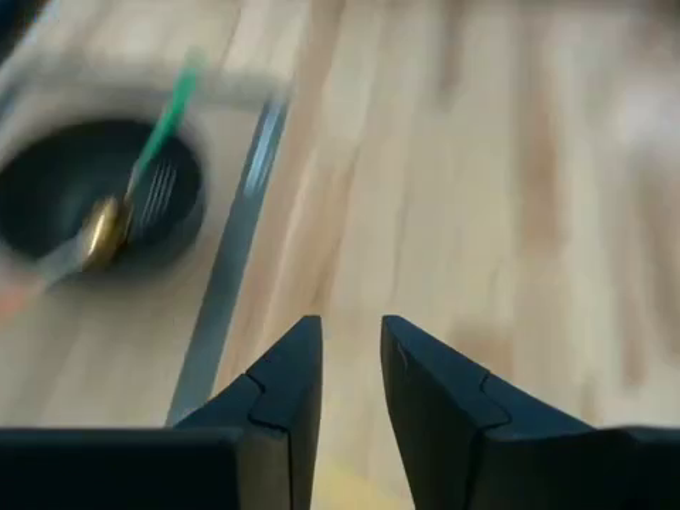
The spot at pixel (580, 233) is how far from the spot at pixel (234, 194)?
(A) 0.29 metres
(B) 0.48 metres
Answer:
(A) 0.29 metres
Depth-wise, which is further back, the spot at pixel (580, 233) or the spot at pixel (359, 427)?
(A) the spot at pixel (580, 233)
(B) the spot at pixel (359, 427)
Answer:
(A) the spot at pixel (580, 233)
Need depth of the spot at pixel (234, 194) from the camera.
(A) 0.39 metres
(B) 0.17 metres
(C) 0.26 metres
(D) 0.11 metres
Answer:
(A) 0.39 metres
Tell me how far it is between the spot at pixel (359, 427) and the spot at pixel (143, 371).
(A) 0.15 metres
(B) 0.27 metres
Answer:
(A) 0.15 metres
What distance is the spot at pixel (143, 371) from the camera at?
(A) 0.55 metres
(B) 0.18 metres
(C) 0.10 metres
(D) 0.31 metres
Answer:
(D) 0.31 metres
